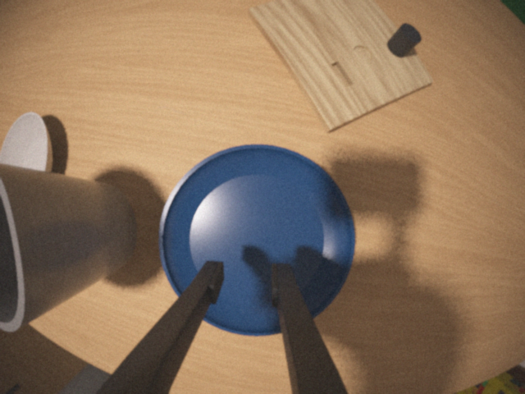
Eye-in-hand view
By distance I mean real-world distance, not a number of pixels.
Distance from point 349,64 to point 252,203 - 0.145 metres
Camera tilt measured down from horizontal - 88°
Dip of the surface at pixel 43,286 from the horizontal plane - 89°
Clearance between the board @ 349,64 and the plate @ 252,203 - 0.032 metres
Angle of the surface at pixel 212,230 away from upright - 90°
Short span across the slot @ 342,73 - 0.008 metres
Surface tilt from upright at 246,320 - 56°
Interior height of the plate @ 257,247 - 0.014 metres
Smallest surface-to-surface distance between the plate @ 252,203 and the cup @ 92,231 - 0.028 metres
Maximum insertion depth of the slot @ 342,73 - 0.007 metres
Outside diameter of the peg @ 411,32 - 0.023 metres
